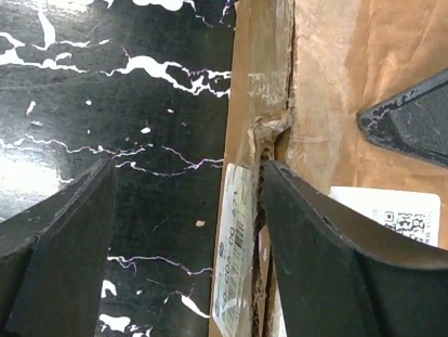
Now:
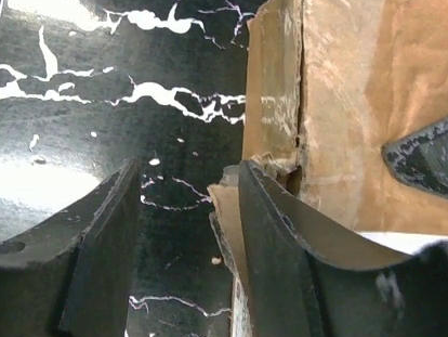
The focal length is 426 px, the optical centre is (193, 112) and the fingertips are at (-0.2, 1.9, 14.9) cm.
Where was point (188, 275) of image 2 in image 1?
[174, 236]
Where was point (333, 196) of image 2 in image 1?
[316, 154]
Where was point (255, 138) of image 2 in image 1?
[241, 108]
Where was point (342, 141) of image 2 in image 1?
[324, 106]
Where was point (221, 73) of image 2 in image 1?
[209, 50]
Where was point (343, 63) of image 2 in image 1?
[327, 38]
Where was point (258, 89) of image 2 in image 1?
[245, 64]
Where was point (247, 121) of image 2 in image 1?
[232, 95]
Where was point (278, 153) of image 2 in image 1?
[268, 117]
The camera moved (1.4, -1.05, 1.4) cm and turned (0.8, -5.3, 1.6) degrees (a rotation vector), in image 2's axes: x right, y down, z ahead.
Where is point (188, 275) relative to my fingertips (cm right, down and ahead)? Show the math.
Same point in image 1: (174, 236)
Lens distortion: small
Corrected for the turn = (174, 236) rotated by (-0.8, 5.3, -1.6) degrees = (217, 242)
Shift in y = 242 - 275 = -33 px
Pixels from centre = 242 - 112 = 130 px
Depth = (focal length × move down - pixels from centre × move ahead) / shift = (426 × (-1.05) - 130 × 1.4) / (-33) = (-447.3 - 182) / (-33) = -629.3 / (-33) = 19.1 cm
Right of the camera = (x - centre x) × depth / focal length = (188 - 193) × 19.1 / 426 = -0.2 cm
Down from the camera = (y - centre y) × depth / focal length = (275 - 112) × 19.1 / 426 = 7.3 cm
Offset = (right, down, depth) - fingertips = (-0.2, 7.3, 19.1) - (-0.2, 1.9, 14.9) = (0.0, 5.4, 4.2) cm
Would closing now pinch that exact spot? no
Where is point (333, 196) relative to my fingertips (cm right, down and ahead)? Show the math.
Same point in image 1: (316, 154)
Lens distortion: small
Corrected for the turn = (316, 154) rotated by (-0.8, 5.3, -1.6) degrees = (361, 157)
Shift in y = 157 - 196 = -39 px
Pixels from centre = 157 - 112 = 45 px
Depth = (focal length × move down - pixels from centre × move ahead) / shift = (426 × (-1.05) - 45 × 1.4) / (-39) = (-447.3 - 63) / (-39) = -510.3 / (-39) = 13.1 cm
Right of the camera = (x - centre x) × depth / focal length = (333 - 193) × 13.1 / 426 = 4.3 cm
Down from the camera = (y - centre y) × depth / focal length = (196 - 112) × 13.1 / 426 = 2.6 cm
Offset = (right, down, depth) - fingertips = (4.3, 2.6, 13.1) - (-0.2, 1.9, 14.9) = (4.5, 0.7, -1.8) cm
Would closing now pinch that exact spot? maybe
